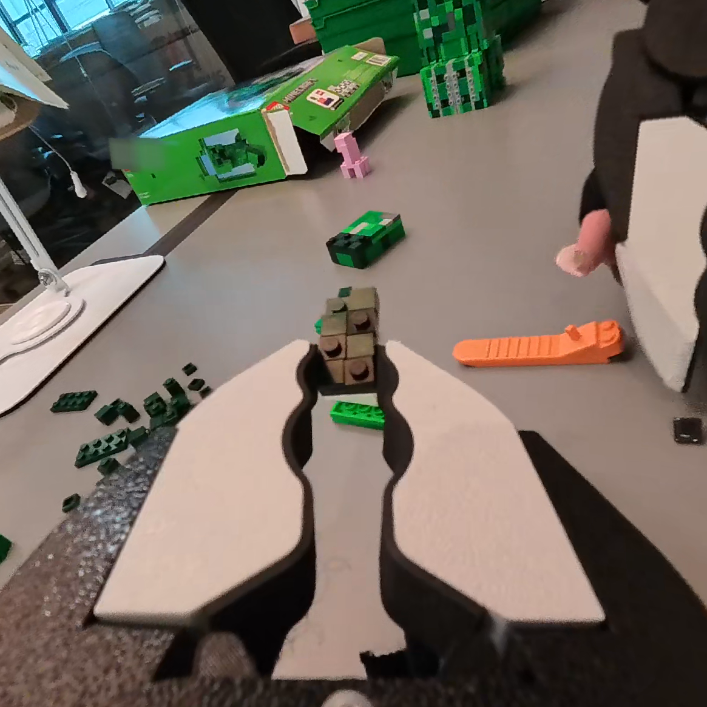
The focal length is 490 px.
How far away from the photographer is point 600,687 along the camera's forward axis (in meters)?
0.054

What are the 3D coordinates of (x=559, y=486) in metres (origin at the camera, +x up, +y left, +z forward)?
(-0.023, -0.035, 0.082)

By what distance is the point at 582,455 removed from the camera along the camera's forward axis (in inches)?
7.20

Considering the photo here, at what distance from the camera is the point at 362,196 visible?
0.452 m

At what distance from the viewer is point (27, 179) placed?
108.48 inches

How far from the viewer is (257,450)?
0.088 metres

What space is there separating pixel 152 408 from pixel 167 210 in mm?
440

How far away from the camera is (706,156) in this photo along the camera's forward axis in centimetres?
16.5

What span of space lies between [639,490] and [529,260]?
6.35 inches

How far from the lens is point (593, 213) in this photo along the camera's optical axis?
0.637 feet

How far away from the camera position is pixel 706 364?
0.197 m

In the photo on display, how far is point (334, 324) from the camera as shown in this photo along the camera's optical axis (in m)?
0.143

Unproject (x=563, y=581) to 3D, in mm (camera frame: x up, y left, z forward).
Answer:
(-32, -29, 66)

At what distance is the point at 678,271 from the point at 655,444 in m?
0.061

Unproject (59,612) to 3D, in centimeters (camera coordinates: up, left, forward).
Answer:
(-3.4, 3.8, 6.0)
